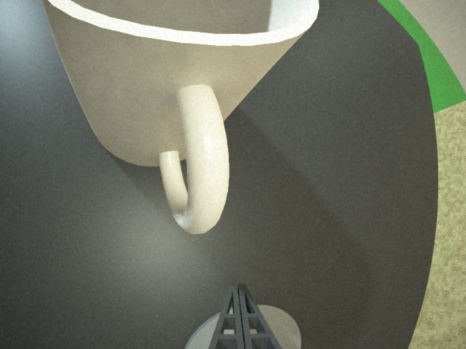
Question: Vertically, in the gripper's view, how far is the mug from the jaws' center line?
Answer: Should be 4.1 in up.

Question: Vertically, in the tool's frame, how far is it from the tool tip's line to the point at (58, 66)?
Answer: Target offset 5.5 in up.

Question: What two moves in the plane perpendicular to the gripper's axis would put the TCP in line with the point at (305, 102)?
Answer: You'd go 2.4 in to the right and 4.5 in up.

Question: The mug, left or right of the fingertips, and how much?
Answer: Around 0.8 in to the left.

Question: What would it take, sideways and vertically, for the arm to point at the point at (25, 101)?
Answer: 5.3 in to the left and 4.6 in up to line up with the point at (25, 101).

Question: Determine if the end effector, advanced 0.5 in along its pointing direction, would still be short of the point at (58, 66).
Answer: yes

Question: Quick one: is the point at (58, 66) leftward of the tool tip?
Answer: yes

